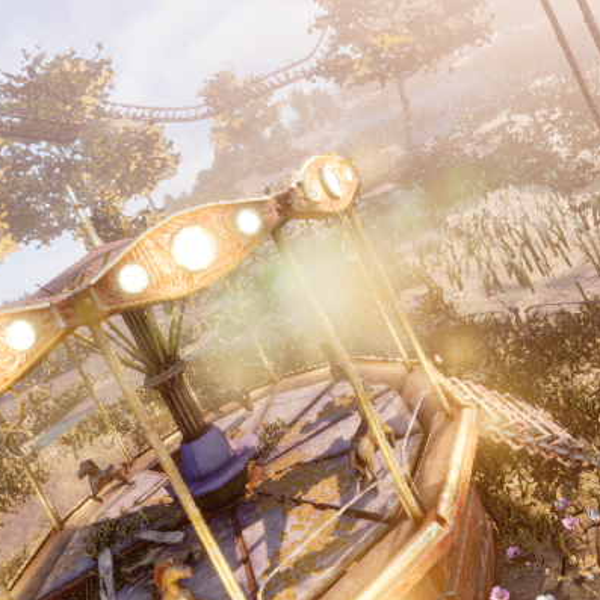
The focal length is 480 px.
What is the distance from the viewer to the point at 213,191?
57.4 meters

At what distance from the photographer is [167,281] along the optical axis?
12.6ft

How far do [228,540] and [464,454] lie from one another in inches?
127

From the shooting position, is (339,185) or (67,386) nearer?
(339,185)

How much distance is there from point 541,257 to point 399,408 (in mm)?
9114

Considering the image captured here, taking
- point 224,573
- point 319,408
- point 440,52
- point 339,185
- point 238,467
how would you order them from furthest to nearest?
point 440,52 → point 319,408 → point 238,467 → point 339,185 → point 224,573

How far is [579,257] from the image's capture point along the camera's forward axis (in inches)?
529

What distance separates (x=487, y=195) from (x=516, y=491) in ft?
60.0

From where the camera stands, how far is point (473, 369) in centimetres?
1132

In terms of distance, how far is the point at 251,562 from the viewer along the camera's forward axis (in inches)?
234

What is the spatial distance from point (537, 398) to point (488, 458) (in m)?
1.44

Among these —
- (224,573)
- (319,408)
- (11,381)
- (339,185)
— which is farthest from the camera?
(319,408)

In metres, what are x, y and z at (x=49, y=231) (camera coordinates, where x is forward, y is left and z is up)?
(37.12, 20.66, 5.60)

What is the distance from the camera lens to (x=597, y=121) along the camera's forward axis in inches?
567

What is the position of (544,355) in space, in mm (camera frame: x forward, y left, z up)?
(9899, -4542, -1004)

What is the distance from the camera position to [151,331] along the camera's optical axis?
6.84 meters

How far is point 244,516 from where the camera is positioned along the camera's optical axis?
6.99 metres

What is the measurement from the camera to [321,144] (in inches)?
2257

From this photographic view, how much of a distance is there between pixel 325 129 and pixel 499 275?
54450mm

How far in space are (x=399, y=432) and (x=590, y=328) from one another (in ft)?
17.7

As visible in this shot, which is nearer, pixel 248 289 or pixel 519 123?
pixel 248 289

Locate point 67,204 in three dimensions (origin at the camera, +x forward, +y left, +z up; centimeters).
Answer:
(4146, 2140, 875)

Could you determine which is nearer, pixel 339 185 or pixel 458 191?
pixel 339 185
